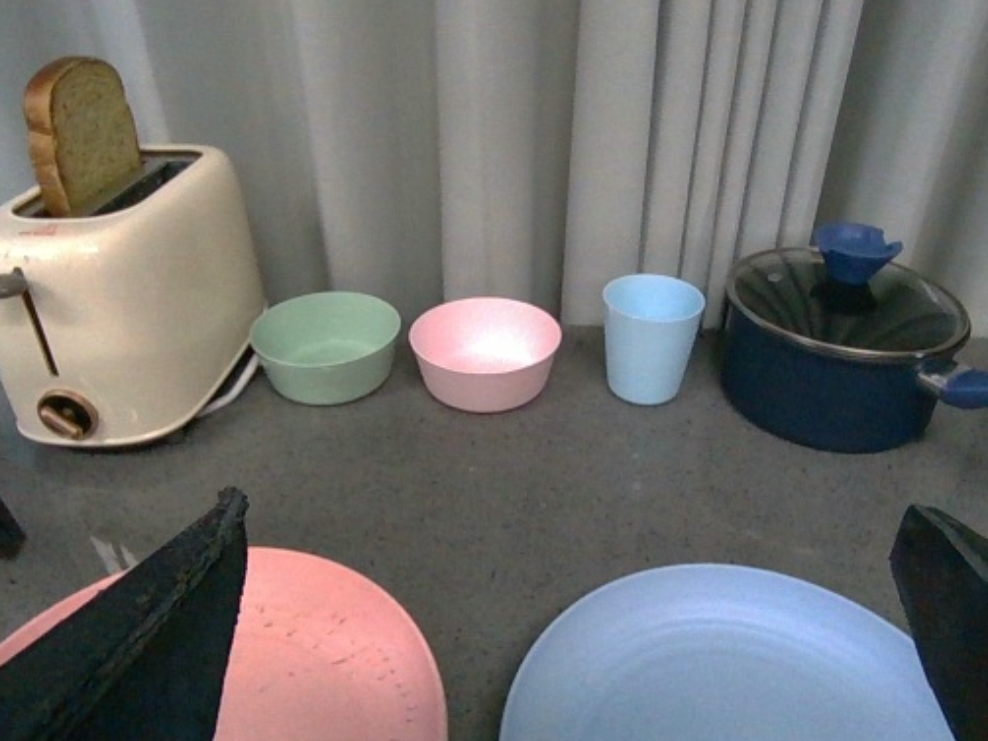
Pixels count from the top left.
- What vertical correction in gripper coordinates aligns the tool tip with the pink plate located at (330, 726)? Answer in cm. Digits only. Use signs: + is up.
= -26.2
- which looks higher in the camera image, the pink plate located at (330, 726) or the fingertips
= the fingertips
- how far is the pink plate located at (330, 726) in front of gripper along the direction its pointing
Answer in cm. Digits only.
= 15.0
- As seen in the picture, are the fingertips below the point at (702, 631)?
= no
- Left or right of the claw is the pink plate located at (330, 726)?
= left
